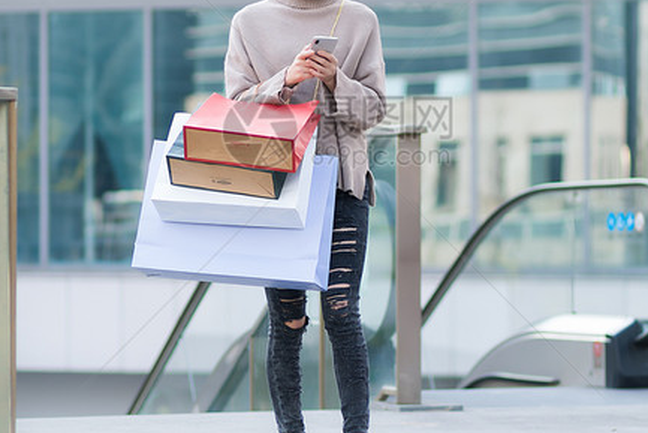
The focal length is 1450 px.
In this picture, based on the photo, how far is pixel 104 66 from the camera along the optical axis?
15.9m

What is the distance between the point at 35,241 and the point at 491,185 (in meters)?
5.07

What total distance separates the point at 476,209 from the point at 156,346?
3.86m

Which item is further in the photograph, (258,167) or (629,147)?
(629,147)

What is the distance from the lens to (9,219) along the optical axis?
379 centimetres

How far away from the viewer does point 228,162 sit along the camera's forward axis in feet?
13.7

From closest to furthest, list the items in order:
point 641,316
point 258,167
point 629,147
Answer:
point 258,167 → point 641,316 → point 629,147

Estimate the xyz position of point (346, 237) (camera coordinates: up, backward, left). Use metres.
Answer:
(-0.06, -4.45, -0.07)

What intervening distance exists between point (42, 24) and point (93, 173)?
68.8 inches

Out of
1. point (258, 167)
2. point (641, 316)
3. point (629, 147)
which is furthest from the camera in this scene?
point (629, 147)

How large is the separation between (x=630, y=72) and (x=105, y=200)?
19.0 feet

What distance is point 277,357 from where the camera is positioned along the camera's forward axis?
463 centimetres

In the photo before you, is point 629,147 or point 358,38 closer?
point 358,38

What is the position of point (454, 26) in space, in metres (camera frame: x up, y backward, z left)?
(2.01, -15.29, -1.38)

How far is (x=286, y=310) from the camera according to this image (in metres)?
4.56

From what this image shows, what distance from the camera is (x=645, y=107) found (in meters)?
14.6

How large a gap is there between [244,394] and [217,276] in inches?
194

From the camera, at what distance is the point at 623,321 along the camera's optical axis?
30.2ft

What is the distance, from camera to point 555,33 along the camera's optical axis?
15056 mm

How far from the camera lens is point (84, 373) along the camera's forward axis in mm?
15901

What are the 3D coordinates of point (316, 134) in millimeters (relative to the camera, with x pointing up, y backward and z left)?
(244, -4298, 22)

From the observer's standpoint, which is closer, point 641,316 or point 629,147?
point 641,316

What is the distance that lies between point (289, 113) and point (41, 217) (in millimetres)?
12168
